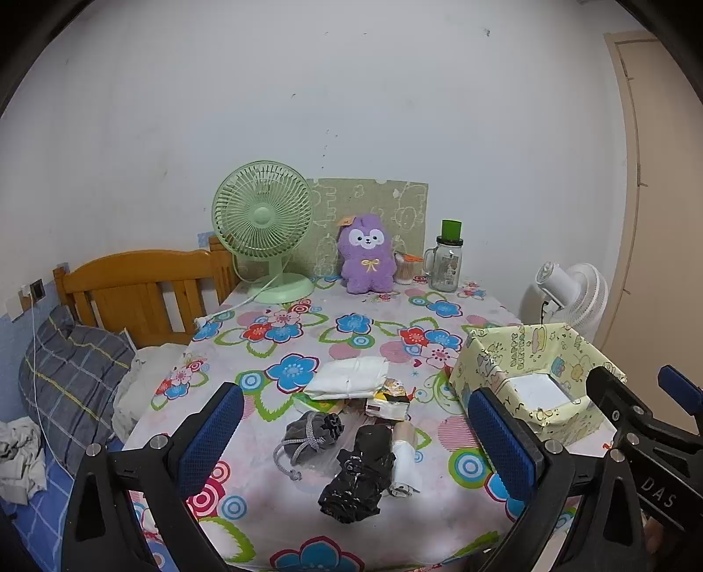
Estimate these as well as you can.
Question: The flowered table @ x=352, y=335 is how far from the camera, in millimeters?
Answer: 505 mm.

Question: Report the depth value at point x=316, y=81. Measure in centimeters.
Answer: 55.5 cm.

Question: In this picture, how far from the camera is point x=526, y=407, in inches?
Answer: 7.7 in.

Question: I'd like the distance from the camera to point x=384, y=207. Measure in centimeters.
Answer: 73.8 cm.

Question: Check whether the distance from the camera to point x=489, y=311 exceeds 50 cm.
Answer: Yes.

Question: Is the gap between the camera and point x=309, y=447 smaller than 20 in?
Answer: Yes.

